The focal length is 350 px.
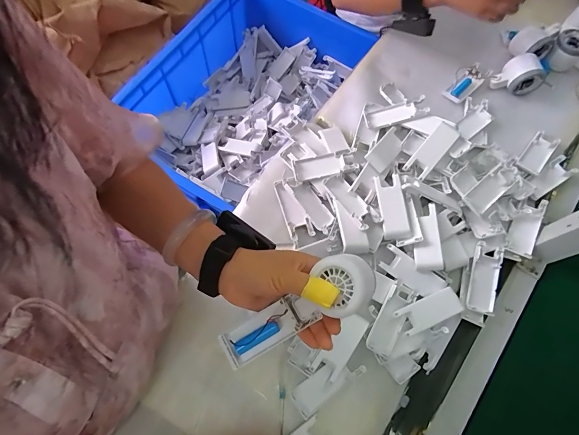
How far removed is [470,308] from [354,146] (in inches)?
12.08

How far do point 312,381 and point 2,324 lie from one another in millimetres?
370

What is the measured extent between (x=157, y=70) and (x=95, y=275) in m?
0.61

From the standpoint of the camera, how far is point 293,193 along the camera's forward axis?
56.8 cm

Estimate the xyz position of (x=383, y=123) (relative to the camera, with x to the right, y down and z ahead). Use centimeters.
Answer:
(16.2, -16.2, 61.0)

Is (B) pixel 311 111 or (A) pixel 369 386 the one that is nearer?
(A) pixel 369 386

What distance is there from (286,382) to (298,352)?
0.04 m

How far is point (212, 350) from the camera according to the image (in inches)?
20.12

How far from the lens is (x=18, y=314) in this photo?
0.21 m

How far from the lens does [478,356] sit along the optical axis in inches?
20.19

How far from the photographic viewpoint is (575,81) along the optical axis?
67.5 cm

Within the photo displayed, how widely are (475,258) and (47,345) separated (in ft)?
1.75

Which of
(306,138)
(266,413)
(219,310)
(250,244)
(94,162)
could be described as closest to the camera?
(94,162)

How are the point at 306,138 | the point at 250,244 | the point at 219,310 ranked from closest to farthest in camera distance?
1. the point at 250,244
2. the point at 219,310
3. the point at 306,138

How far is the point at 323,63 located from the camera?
884 mm

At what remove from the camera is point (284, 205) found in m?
0.57

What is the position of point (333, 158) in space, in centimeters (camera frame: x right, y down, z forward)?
(7.3, -9.7, 57.9)

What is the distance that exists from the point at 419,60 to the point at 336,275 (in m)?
0.54

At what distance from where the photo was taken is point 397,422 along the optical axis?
18.93 inches

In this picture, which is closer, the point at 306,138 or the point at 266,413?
the point at 266,413

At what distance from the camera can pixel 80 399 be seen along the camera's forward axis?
263mm

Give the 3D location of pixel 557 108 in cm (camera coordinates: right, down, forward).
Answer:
(50.2, -20.4, 66.0)

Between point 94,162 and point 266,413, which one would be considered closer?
point 94,162
